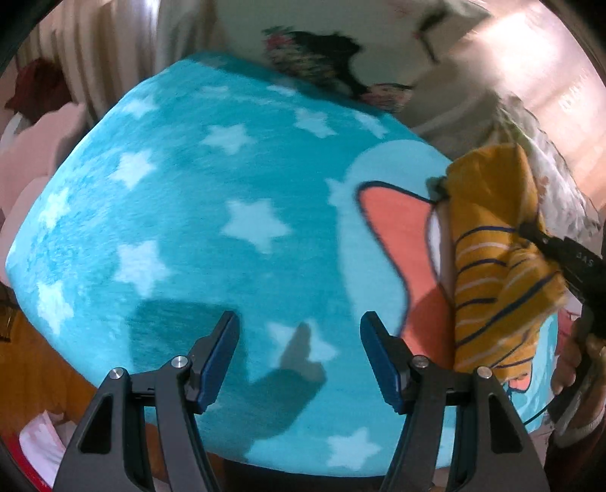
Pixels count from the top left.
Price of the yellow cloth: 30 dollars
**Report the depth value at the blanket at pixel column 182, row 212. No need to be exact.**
Approximately 19 cm

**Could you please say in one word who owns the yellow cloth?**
Unknown

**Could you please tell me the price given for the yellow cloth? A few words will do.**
30 dollars

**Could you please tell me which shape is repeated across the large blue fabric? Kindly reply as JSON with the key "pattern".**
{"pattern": "stars"}

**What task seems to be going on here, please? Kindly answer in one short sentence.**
Someone seems to be handling a yellow cloth on a bed with grippers.

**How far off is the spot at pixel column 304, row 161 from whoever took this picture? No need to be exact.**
Approximately 25 cm

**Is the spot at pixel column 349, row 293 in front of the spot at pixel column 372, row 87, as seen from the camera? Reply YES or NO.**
YES

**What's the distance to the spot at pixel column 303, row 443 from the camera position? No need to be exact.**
Approximately 15 cm

